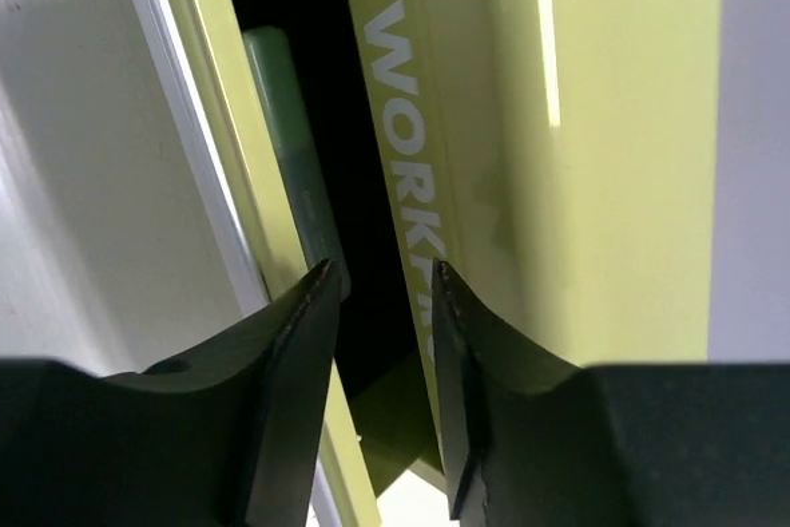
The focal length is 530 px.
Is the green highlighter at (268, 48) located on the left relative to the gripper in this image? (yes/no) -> yes
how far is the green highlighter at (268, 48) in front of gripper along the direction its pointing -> roughly 8.1 centimeters
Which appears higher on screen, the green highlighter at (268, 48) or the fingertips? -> the green highlighter at (268, 48)
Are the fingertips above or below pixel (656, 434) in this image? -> above
